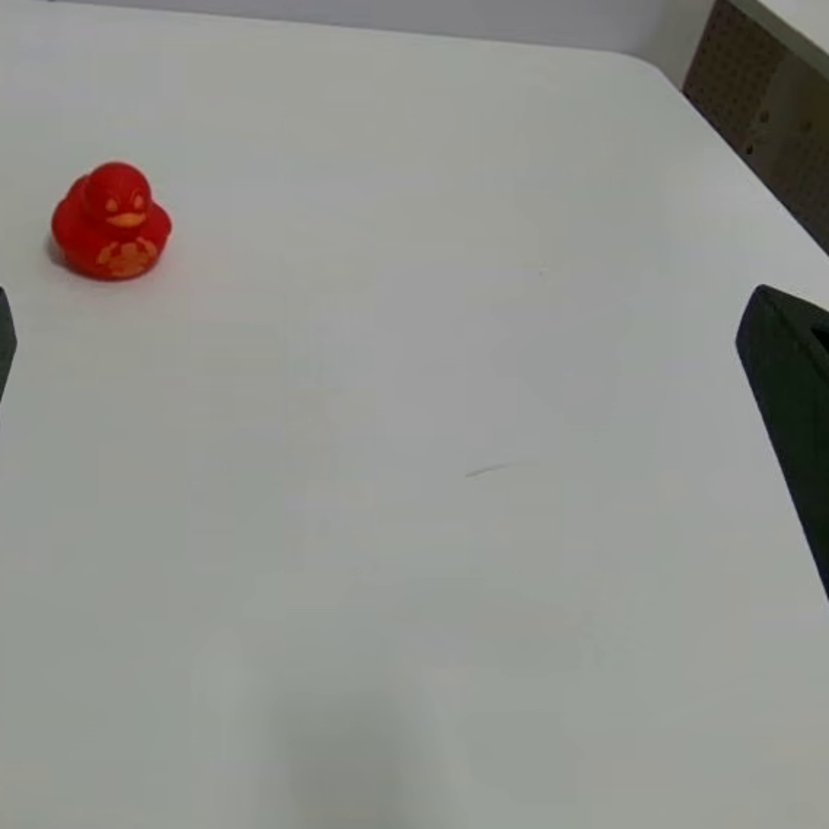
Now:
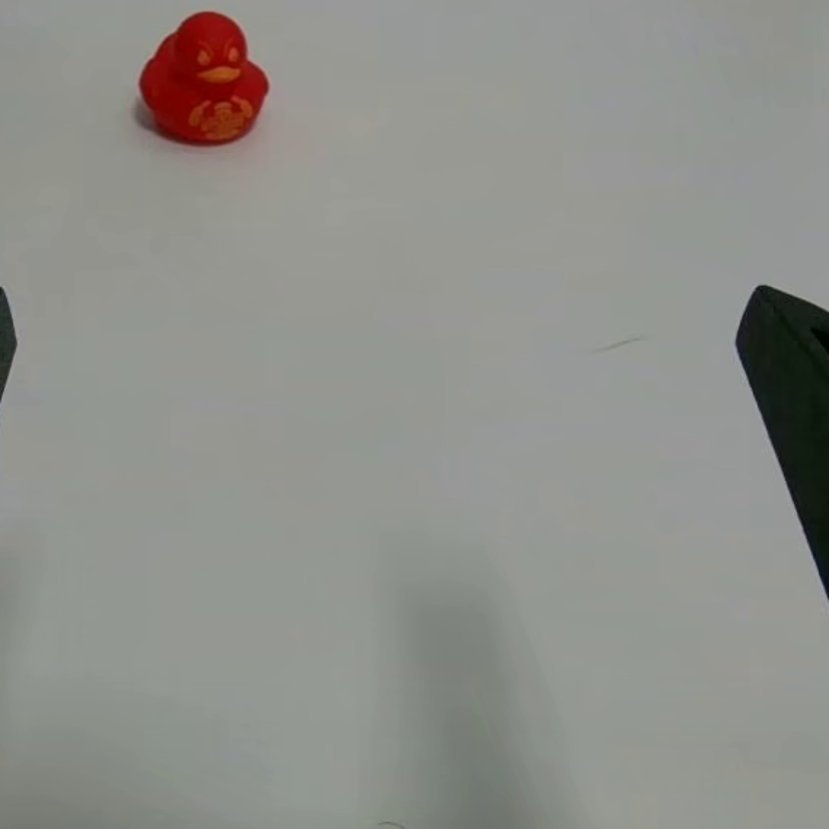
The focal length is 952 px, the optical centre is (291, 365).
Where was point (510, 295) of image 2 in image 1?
[388, 425]
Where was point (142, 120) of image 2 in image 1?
[53, 256]
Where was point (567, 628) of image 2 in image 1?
[433, 738]
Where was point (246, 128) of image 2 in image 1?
[151, 265]
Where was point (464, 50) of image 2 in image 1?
[350, 188]
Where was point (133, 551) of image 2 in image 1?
[42, 680]
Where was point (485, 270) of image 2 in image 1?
[367, 402]
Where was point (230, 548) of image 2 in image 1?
[133, 674]
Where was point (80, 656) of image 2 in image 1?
out of view
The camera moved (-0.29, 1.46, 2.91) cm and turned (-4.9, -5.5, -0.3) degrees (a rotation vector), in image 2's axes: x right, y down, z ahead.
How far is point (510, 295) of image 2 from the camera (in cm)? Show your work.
Match in image 1: (388, 425)
Lens distortion: small
Without the rotation = (388, 425) rotated by (4.9, 5.5, 0.3) degrees = (481, 344)
Disparity in y = 344 - 295 = 49 px
Pixels from centre = 344 - 365 = -21 px
Depth = (focal length * move down - pixels from centre * move ahead) / disparity = (952 * 1.46 - (-21) * 2.91) / 49 = (1389.92 - (-61.11)) / 49 = 1451.03 / 49 = 29.6 cm
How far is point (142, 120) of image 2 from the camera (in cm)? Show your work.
Match in image 1: (53, 256)
Lens distortion: small
Without the rotation = (53, 256) rotated by (4.9, 5.5, 0.3) degrees = (146, 174)
Disparity in y = 174 - 120 = 54 px
Pixels from centre = 174 - 365 = -191 px
Depth = (focal length * move down - pixels from centre * move ahead) / disparity = (952 * 1.46 - (-191) * 2.91) / 54 = (1389.92 - (-555.81)) / 54 = 1945.73 / 54 = 36.0 cm
